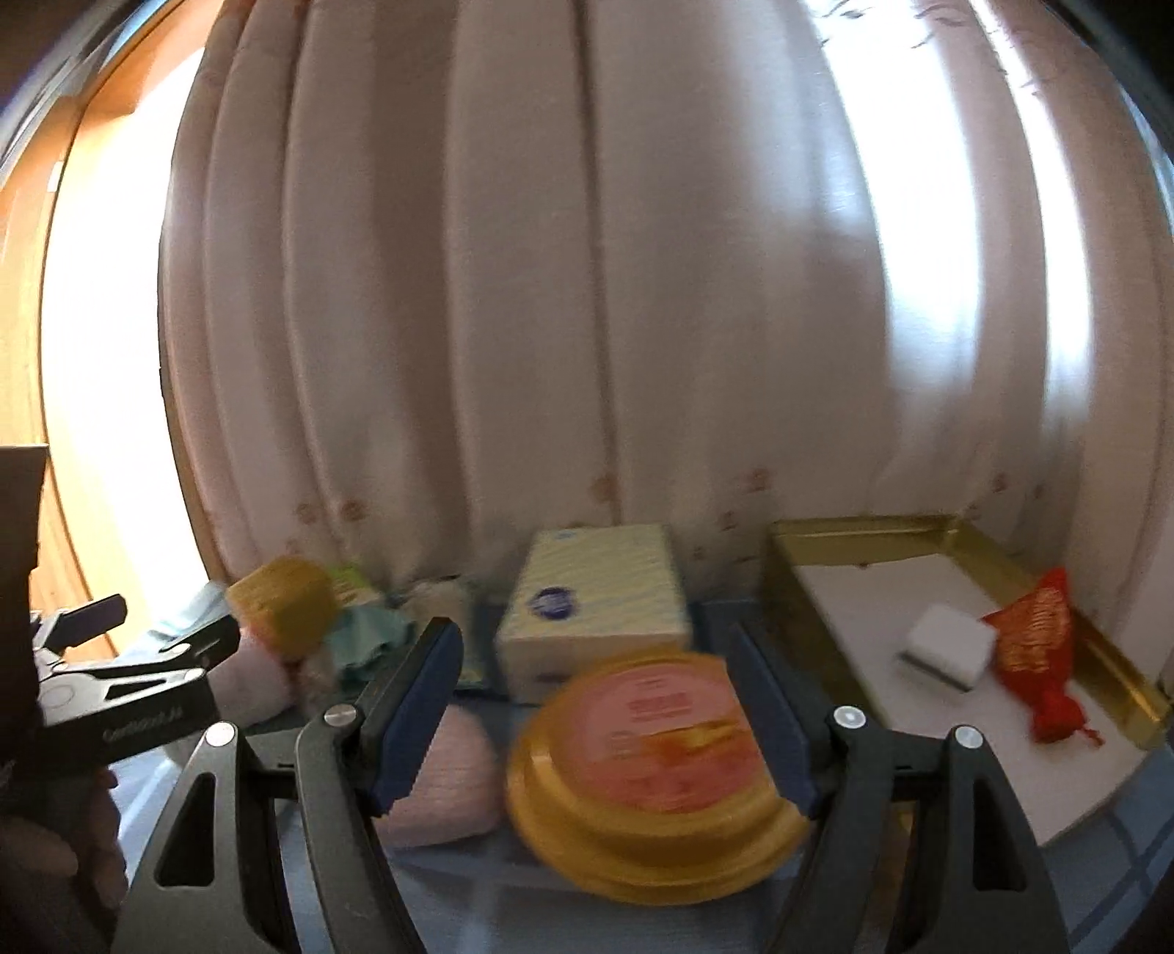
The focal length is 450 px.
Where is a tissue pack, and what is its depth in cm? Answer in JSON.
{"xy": [593, 602], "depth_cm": 22.9}
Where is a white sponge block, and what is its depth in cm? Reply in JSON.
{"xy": [946, 646], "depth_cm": 18.9}
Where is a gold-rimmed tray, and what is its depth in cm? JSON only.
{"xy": [843, 536], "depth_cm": 31.4}
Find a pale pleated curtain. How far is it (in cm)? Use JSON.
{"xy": [588, 294], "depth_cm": 25.1}
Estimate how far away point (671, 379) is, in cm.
27.1
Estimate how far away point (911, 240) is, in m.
0.21
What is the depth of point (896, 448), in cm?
27.3
